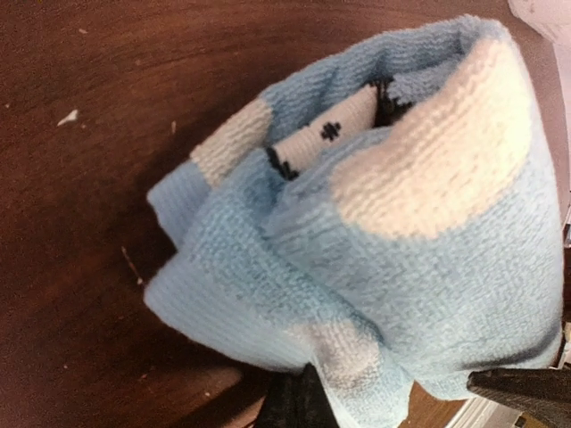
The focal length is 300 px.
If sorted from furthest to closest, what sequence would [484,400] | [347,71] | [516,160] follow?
1. [484,400]
2. [347,71]
3. [516,160]

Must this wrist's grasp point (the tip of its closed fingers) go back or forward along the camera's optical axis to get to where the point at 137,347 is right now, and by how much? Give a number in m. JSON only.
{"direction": "back", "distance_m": 0.022}

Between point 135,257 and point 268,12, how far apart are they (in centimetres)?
8.1

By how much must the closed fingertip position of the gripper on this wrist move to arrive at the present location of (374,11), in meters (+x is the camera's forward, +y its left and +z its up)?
(0.006, -0.032, 0.140)

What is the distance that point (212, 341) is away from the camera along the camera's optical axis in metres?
0.067

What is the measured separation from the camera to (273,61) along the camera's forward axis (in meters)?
0.081

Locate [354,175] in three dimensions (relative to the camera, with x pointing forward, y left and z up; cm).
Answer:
(5.1, -1.1, 0.8)

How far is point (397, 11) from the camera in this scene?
10.6cm

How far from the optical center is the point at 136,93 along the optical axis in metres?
0.063

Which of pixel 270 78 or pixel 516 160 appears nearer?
pixel 516 160

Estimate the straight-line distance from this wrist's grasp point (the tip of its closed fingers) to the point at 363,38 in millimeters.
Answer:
126

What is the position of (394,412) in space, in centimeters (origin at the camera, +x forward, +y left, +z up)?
(8.8, -3.6, -6.7)

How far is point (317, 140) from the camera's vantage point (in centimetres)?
6.1

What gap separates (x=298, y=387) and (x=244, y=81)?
87 mm

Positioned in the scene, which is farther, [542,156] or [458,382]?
[458,382]

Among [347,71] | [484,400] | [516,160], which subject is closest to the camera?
[516,160]

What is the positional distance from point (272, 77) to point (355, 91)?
0.030 meters

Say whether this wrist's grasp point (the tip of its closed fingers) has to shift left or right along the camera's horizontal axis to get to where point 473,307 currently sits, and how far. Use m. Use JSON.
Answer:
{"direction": "right", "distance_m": 0.041}

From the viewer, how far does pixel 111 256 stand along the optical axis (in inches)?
2.58

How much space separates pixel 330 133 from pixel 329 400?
7.2 cm

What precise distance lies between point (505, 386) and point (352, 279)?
0.211 feet

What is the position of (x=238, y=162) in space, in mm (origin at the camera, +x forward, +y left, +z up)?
(66, 12, 14)

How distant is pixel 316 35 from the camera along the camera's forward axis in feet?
0.286

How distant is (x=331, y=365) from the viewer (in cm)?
7.4

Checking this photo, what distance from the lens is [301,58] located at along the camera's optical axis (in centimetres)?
8.6

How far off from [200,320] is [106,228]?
3.2cm

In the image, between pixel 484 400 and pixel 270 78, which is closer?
pixel 270 78
